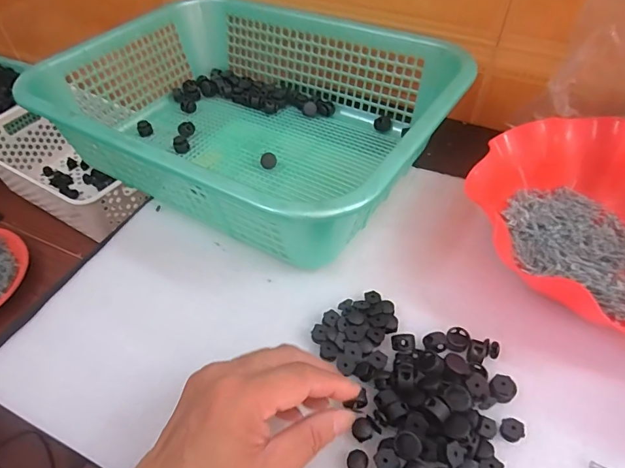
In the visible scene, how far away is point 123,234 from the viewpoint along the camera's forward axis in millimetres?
419

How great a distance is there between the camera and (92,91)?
19.67 inches

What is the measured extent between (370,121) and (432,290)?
9.25 inches

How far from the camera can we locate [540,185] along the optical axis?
17.30 inches

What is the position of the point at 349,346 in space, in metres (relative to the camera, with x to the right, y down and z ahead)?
(0.027, 0.083, 0.334)

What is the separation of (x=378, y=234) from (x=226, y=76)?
33.0 centimetres

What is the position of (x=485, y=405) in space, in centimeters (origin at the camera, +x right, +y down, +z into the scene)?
(11.7, 11.6, 30.8)

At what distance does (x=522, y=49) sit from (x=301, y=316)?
0.358 metres

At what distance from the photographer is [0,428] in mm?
1002

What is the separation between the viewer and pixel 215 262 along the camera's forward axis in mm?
398

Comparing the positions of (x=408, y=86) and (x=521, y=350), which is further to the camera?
(x=408, y=86)

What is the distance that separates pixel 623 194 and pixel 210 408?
40.6cm

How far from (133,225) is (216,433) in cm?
27.1

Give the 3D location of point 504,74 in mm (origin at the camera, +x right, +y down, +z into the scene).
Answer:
(206, -172, 498)

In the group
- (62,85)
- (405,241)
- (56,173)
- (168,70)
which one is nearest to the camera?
(405,241)

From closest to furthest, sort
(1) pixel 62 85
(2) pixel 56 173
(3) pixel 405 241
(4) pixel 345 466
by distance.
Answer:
1. (4) pixel 345 466
2. (3) pixel 405 241
3. (1) pixel 62 85
4. (2) pixel 56 173

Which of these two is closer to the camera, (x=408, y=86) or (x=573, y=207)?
(x=573, y=207)

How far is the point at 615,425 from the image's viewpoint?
30.1cm

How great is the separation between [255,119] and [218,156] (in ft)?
0.267

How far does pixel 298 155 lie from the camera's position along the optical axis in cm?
49.9

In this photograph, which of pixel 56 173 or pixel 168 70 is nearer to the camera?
pixel 168 70

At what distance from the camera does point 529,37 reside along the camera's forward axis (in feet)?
1.523

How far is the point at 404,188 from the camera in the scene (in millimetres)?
461
